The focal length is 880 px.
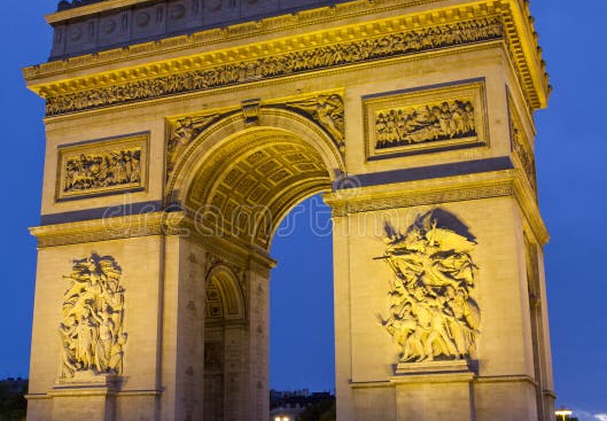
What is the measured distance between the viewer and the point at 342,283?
76.7 ft

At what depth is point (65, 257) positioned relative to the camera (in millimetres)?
26620

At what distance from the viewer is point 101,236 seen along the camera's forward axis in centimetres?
2631

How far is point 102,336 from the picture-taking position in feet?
82.4

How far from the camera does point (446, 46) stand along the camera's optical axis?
78.4 feet

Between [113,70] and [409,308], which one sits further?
[113,70]

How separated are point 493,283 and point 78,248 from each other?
40.8 feet

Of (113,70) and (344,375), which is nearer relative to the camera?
(344,375)

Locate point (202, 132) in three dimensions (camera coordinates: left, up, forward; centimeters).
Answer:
(302, 234, 2626)

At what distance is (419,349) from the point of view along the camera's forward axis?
2186 cm

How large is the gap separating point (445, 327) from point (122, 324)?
30.9 ft

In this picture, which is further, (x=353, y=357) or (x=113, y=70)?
(x=113, y=70)

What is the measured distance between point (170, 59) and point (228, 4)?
2500mm

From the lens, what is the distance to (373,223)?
23.5 metres

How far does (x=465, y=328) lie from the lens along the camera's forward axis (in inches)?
856

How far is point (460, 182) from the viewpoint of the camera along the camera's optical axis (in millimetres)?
22699

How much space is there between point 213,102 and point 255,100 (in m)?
1.39

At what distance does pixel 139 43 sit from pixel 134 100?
6.06 ft

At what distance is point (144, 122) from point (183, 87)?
5.32 feet

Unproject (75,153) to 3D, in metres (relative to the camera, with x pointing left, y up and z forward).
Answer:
(7.26, 1.82, 27.77)

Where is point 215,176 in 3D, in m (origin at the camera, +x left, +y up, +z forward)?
(2.76, 1.08, 27.43)
